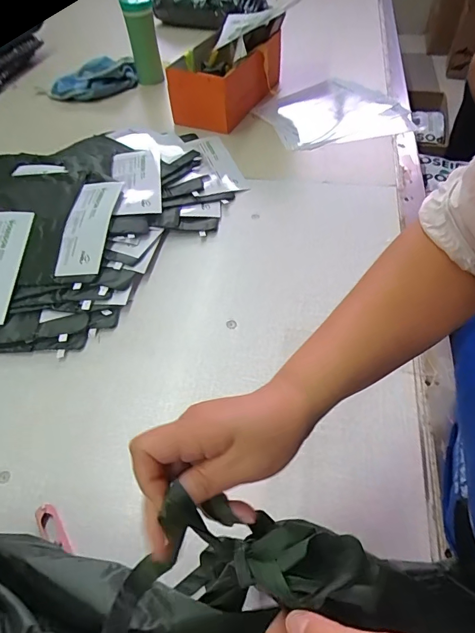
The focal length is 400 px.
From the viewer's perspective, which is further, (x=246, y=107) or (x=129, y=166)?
(x=246, y=107)

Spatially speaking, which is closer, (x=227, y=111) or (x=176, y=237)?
(x=176, y=237)

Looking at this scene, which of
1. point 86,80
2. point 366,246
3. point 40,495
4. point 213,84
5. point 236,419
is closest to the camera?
point 236,419

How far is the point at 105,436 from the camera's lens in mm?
478

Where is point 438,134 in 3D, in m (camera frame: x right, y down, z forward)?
(1.002, -0.910, 2.005)

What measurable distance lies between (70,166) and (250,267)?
1.330 feet

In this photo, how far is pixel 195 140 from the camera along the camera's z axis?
2.839 ft

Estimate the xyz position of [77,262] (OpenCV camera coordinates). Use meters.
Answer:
(-0.241, -0.082, 0.604)

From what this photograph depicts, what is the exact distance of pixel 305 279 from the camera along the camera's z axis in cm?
63.1

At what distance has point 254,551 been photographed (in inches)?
10.32

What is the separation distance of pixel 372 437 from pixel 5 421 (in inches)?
17.41

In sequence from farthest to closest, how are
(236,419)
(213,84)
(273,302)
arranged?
(213,84), (273,302), (236,419)

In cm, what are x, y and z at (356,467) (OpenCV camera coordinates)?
(13.0, 16.5, 43.7)

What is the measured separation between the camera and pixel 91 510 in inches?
16.81

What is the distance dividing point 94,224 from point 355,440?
0.493 metres

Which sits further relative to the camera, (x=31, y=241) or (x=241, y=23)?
(x=241, y=23)

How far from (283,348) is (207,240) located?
9.72 inches

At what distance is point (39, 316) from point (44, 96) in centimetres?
75.1

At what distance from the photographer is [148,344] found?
21.84 inches

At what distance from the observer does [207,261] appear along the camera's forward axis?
0.653 m

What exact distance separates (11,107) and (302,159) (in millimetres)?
804

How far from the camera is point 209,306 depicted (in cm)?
59.2

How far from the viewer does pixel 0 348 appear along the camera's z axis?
0.554 metres
